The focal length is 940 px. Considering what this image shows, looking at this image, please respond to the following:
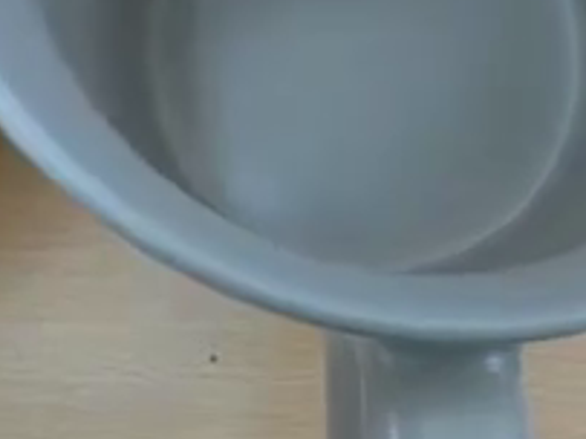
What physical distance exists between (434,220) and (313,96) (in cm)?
2.6

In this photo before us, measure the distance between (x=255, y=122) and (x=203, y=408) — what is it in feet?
0.169

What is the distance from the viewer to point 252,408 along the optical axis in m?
0.162

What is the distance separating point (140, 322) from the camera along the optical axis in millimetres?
163

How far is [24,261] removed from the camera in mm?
164

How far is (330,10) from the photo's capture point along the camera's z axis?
0.472 ft

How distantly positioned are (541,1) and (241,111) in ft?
0.156

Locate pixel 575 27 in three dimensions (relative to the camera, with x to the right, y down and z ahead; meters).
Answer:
(0.042, -0.028, 0.141)

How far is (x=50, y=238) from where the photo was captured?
0.540 ft

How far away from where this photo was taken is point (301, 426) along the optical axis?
16.1 cm

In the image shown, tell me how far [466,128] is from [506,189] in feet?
0.036

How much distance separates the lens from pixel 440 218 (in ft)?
0.465

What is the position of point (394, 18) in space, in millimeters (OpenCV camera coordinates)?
(15, -29, 144)

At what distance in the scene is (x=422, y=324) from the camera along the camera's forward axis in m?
0.068

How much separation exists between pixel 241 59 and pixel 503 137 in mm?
41

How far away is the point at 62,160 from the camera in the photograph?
0.067 m

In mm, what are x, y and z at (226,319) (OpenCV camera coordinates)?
(-11, 18, 163)
